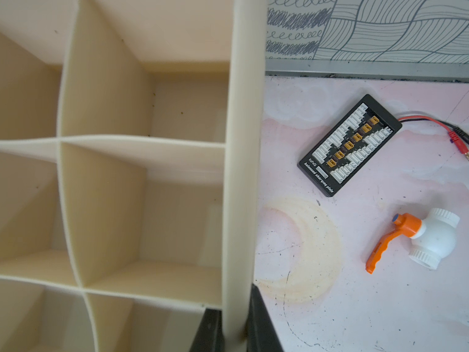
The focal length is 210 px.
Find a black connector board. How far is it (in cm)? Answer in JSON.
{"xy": [367, 126], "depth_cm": 30.7}
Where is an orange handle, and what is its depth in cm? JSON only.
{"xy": [408, 224], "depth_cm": 28.4}
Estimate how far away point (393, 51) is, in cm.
32.3
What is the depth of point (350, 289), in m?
0.31
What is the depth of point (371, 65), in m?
0.35
